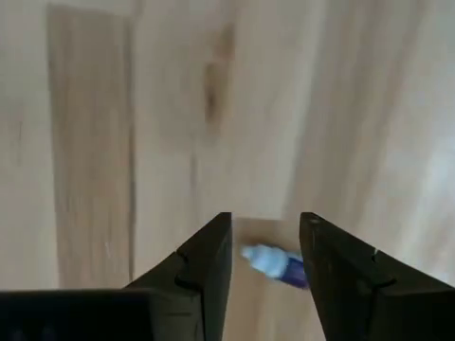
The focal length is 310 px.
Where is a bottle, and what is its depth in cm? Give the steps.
Location: (278, 263)
Opposite edges: (271, 277), (280, 249)
Span in the image = sqrt((280 - 271)**2 + (277 - 249)**2) = 29 px
Actual span ~ 1.8 cm
Depth = focal length * actual span / span in the image = 310 * 1.8 / 29 = 19.2 cm
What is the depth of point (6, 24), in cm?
13.7
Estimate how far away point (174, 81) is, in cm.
15.7
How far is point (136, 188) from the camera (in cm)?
17.4
